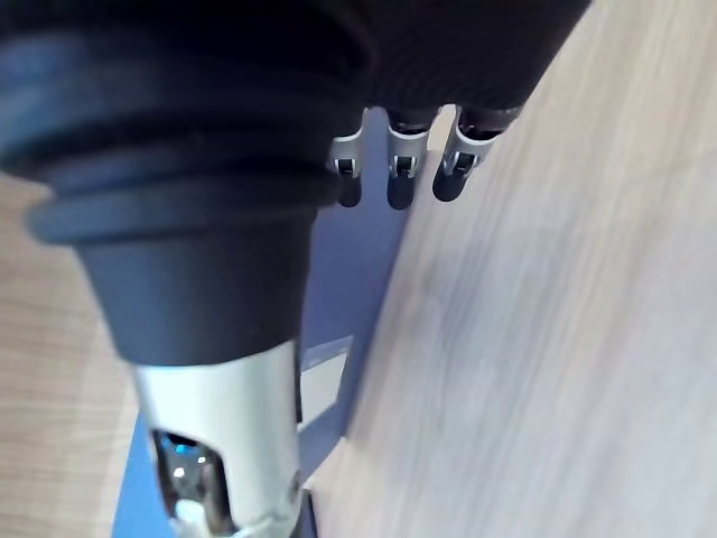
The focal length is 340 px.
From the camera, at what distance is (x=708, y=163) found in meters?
0.113

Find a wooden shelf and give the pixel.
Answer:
[537,369]

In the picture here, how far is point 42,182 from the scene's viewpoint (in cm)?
5.0

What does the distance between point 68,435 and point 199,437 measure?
0.494 m

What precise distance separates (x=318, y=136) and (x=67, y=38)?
3.4cm

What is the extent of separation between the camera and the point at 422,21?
58mm

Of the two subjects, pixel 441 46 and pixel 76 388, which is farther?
pixel 76 388

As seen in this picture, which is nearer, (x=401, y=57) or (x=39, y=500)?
(x=401, y=57)

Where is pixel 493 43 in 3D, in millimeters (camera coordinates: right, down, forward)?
(28, -46, 65)

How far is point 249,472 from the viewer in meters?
0.066

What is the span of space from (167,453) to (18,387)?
46.4 centimetres

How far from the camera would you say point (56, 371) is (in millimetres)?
394

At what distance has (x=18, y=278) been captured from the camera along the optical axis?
13.83 inches

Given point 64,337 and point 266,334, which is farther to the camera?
point 64,337

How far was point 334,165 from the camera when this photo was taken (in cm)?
13.8

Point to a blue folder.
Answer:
(348,294)

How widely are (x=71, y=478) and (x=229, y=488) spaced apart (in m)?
0.516

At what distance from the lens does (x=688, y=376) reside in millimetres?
111

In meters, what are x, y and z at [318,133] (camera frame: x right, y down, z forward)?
(-0.005, -0.025, 0.056)
